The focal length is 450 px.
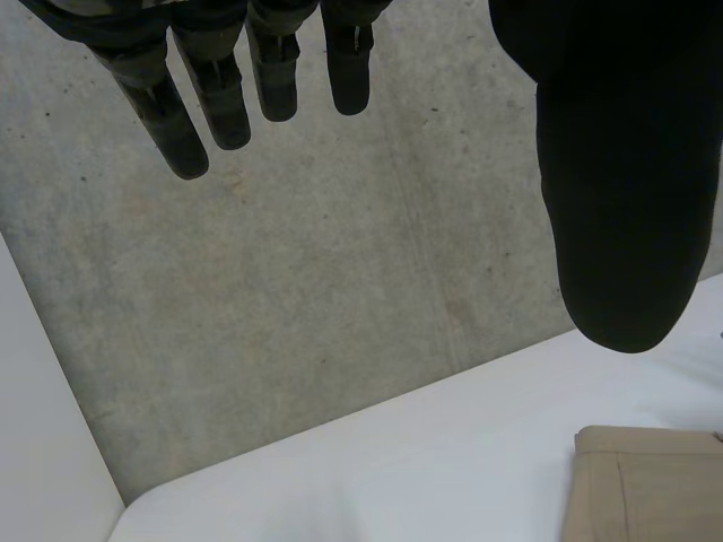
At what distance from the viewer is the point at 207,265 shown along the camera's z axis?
0.66 meters

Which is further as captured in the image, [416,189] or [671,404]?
[416,189]

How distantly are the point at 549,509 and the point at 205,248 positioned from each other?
1.784ft

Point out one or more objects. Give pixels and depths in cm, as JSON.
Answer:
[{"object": "shorts", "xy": [649, 487], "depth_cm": 37.6}]

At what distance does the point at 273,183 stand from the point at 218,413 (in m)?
0.37

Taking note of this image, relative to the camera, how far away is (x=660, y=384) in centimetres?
54.9

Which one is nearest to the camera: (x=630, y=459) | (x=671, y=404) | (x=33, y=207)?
(x=630, y=459)

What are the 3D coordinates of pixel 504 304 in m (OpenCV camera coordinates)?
(0.242, 0.051, 0.757)

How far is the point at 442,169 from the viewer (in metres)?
0.71

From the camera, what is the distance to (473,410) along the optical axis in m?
0.62

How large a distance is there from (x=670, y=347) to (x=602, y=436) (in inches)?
10.85

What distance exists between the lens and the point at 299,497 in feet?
1.80

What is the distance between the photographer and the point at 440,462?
53.4 centimetres

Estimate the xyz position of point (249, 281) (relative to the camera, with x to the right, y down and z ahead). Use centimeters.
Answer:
(-17.3, 1.1, 67.6)

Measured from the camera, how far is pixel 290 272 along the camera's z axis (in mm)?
685

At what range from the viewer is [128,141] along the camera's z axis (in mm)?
620

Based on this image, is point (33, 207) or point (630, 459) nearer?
point (630, 459)

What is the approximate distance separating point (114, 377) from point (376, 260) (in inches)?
17.16
